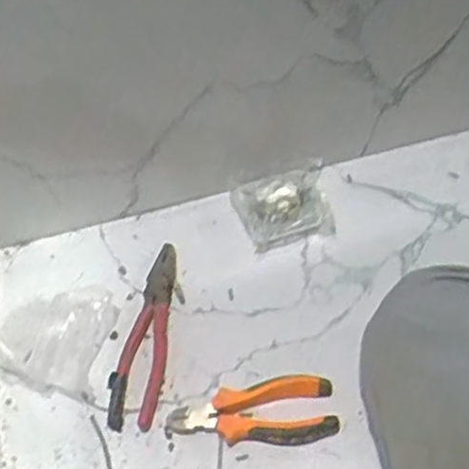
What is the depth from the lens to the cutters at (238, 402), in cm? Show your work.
Edge pixels: (167, 434), (338, 416)
Real size across the view ≈ 16.4 cm
Size in the image = √((338 - 167)² + (434 - 416)²) = 172 px
Focal length ≈ 730 px
Depth = focal length · real size / size in the image = 730 · 16.4 / 172 = 69.6 cm
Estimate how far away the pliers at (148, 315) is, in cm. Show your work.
Edge pixels: (170, 243), (118, 432)
Real size across the view ≈ 20.0 cm
Size in the image = √((170 - 118)² + (432 - 243)²) = 196 px
Depth = focal length · real size / size in the image = 730 · 20.0 / 196 = 74.5 cm
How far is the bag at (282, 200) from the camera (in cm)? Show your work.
Edge pixels: (238, 217), (325, 195)
Real size across the view ≈ 10.0 cm
Size in the image = √((325 - 238)² + (217 - 195)²) = 90 px
Depth = focal length · real size / size in the image = 730 · 10.0 / 90 = 81.1 cm
